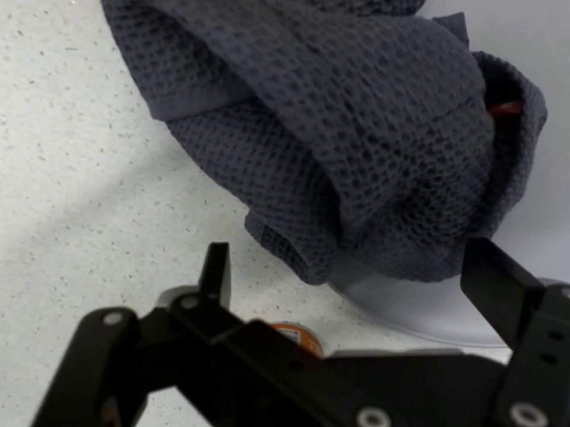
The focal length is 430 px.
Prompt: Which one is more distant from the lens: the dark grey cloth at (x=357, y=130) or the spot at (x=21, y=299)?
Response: The spot at (x=21, y=299)

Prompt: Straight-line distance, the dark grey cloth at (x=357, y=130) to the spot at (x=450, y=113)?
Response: 4.1 centimetres

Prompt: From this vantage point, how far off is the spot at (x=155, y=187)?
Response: 25.4 centimetres

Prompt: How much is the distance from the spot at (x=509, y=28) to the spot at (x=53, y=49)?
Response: 22.9 centimetres

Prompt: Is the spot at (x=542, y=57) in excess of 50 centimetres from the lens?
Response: No

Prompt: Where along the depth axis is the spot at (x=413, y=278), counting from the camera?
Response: 19.5 centimetres

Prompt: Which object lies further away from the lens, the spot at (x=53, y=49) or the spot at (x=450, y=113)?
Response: The spot at (x=53, y=49)

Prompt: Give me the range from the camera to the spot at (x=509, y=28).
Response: 21.1 centimetres

